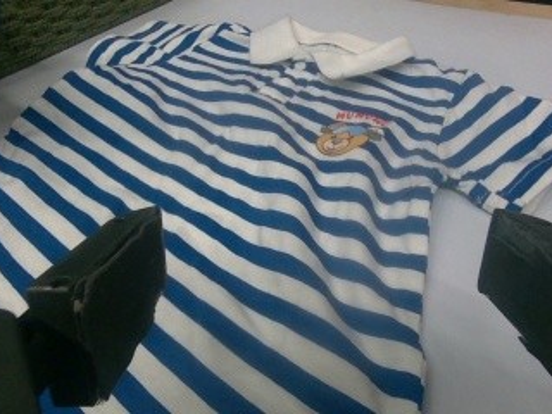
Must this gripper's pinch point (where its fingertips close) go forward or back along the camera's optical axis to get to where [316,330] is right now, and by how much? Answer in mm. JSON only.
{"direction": "forward", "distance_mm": 28}

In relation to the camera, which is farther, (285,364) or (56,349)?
(285,364)

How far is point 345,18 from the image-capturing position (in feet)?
1.191

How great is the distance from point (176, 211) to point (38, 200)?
0.258 feet

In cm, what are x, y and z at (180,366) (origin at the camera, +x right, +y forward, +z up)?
(-3.5, 13.9, -5.9)

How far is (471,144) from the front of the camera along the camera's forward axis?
21.5 centimetres

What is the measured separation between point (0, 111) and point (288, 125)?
230mm

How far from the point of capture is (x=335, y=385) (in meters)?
0.126

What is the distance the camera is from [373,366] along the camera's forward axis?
0.130 meters

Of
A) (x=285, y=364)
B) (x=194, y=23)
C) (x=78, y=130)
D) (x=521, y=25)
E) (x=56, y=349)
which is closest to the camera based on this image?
(x=56, y=349)

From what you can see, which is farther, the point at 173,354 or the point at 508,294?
the point at 173,354

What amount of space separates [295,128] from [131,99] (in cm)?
11.5

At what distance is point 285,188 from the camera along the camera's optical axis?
0.189 m

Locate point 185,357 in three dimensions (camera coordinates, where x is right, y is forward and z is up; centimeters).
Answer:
(-3.4, 14.1, -5.7)

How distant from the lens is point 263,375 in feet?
0.433

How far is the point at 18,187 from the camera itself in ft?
0.704

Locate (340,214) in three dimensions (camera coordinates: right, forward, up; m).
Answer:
(0.031, 0.180, -0.004)

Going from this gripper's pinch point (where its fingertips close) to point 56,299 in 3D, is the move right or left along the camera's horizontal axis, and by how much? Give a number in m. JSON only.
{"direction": "left", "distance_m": 0.046}

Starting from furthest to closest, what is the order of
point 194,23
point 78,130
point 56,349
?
point 194,23, point 78,130, point 56,349

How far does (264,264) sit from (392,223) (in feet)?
0.206

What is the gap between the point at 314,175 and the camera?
202 mm

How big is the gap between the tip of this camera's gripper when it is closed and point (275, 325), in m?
0.052

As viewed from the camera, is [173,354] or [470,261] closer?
[173,354]

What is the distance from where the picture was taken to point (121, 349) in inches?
2.90

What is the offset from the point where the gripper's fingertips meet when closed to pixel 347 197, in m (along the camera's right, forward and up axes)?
(0.024, 0.073, 0.011)

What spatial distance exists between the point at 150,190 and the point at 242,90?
0.330 feet

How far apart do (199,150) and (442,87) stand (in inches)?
6.60
